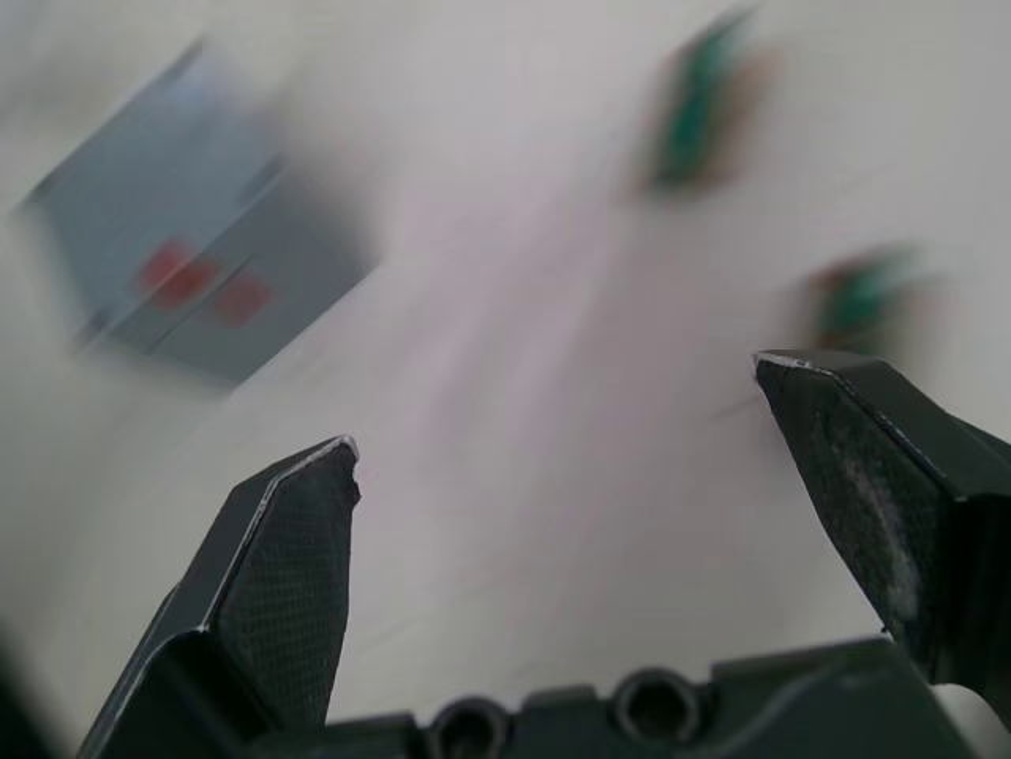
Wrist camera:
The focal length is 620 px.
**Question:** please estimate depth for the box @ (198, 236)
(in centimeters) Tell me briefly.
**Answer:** 16.2 cm, roughly.

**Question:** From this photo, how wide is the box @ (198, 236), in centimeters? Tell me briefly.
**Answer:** 6.9 cm or so.

